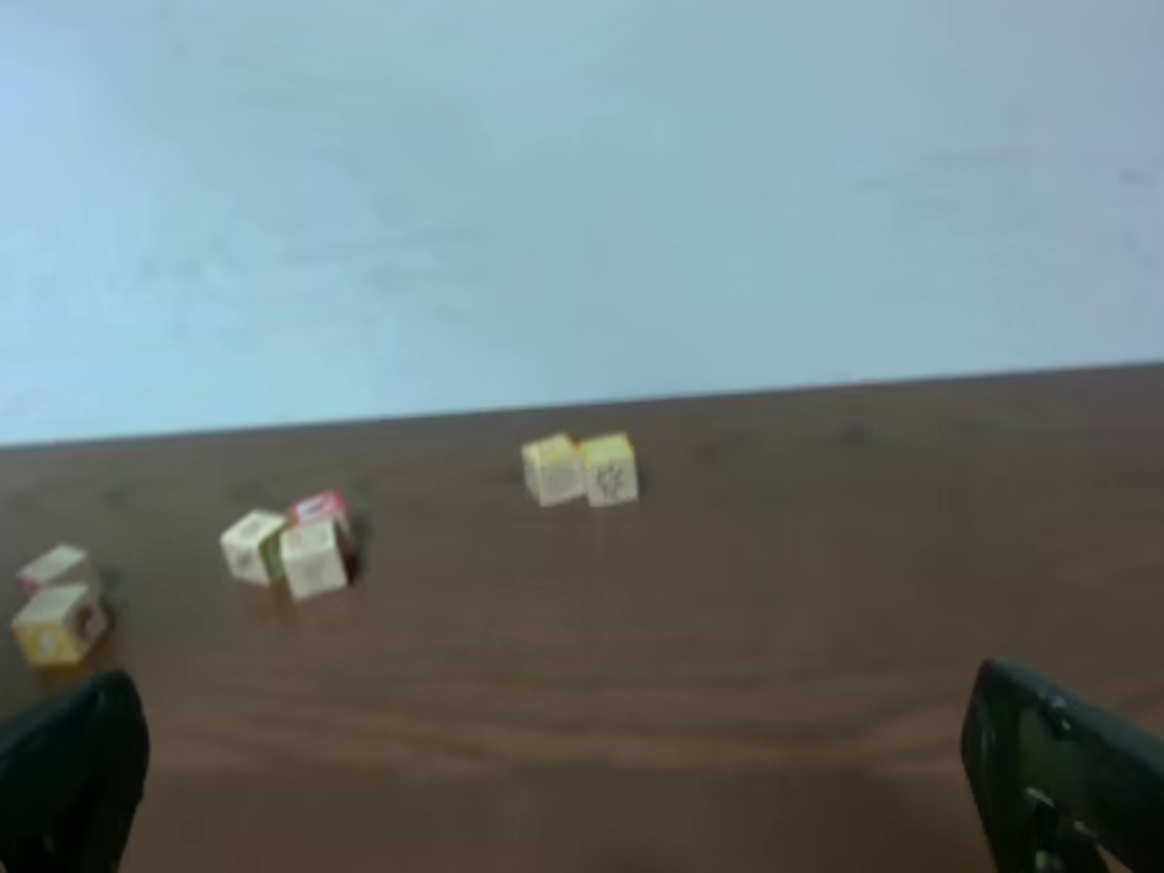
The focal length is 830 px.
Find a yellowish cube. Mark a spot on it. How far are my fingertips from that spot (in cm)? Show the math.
Where the fingertips would meet: at (535, 736), depth ≈ 9.5 cm
Yellowish cube: at (610, 451), depth ≈ 49.1 cm
Forward = object depth - fingertip depth = 49.1 - 9.5 = 39.6 cm
Right of the fingertips ≈ 4.3 cm
Down from the fingertips ≈ -2.3 cm
Total distance = √(forward² + right² + down²) = √(39.6² + 4.3² + (-2.3)²) = 39.9 cm
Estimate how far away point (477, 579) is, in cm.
45.3
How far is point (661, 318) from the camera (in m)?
0.591
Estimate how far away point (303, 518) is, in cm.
47.6
